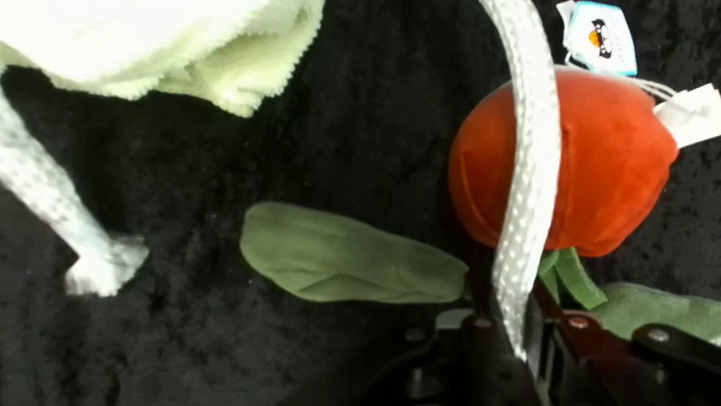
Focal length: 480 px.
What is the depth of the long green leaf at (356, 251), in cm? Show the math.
Actual span ≈ 3.2 cm
Edges: (346, 301), (363, 222)
Span in pixels = √((363 - 346)² + (301 - 222)²) = 81 px
Distance from the camera = focal length · actual span / span in pixels = 480 · 3.2 / 81 = 19.0 cm
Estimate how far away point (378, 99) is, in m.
0.203
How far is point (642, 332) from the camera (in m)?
0.126
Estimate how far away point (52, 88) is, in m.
0.173
